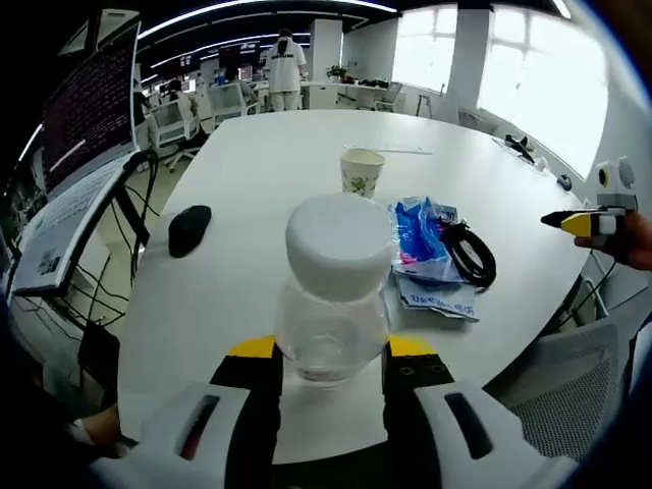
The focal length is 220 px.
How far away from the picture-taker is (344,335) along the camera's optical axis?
78 mm

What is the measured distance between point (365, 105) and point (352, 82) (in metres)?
0.506

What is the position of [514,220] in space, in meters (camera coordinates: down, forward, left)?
(-0.055, 0.386, -0.448)

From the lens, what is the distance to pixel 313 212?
64 millimetres

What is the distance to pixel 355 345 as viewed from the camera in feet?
0.268

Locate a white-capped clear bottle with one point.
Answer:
[332, 295]

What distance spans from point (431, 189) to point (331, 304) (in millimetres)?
438

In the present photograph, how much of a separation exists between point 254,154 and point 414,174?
0.410 m

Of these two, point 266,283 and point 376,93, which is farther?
point 376,93

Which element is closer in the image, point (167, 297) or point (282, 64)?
point (167, 297)

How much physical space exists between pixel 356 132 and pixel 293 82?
7.222 feet

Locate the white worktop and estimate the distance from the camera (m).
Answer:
(275, 163), 0.466 m

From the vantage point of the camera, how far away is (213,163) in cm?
47.2

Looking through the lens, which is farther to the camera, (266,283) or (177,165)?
(177,165)

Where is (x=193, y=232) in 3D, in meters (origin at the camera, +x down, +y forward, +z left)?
(-0.015, 0.271, 0.208)

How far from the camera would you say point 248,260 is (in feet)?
0.873

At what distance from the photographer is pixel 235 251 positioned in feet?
0.905

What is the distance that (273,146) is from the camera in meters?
0.546

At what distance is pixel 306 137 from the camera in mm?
605
